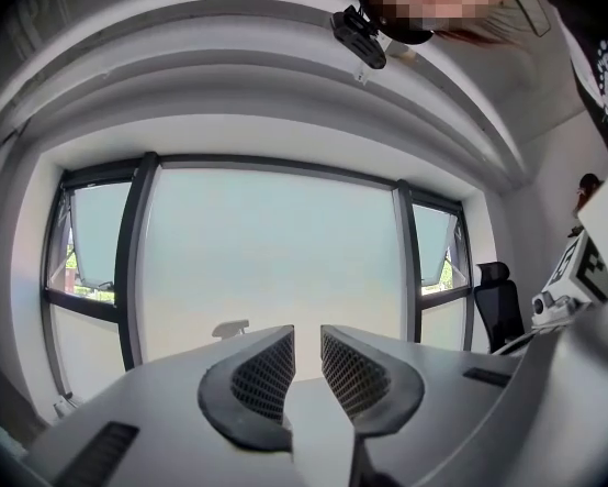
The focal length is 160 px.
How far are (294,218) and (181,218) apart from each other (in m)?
0.616

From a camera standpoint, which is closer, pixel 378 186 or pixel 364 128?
pixel 364 128

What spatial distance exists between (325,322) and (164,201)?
1.114 m

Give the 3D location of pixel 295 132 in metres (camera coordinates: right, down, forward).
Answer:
(-0.040, -0.501, 0.666)

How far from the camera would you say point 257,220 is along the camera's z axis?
85.7 centimetres

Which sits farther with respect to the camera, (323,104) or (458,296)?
(458,296)

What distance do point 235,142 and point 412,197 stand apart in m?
1.150

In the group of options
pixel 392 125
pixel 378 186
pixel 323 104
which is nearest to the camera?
pixel 323 104

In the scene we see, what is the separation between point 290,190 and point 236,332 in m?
0.777

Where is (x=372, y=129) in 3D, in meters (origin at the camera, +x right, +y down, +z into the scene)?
(0.338, -0.573, 0.694)

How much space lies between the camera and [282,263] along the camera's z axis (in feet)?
2.767

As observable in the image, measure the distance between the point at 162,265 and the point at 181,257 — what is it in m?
0.116

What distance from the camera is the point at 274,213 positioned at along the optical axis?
88.3 centimetres

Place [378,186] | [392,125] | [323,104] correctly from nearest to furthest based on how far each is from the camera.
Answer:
[323,104]
[392,125]
[378,186]

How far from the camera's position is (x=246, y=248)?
818mm

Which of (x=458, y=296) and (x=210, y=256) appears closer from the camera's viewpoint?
(x=210, y=256)

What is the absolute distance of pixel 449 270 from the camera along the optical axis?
130.9cm

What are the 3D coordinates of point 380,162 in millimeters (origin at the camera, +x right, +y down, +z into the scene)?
(426, -460, 825)

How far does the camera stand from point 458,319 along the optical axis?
3.400 ft

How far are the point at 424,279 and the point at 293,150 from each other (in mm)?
1421

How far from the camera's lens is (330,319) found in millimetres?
841

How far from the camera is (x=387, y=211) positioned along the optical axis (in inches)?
41.51

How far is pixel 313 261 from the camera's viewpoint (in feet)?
2.888
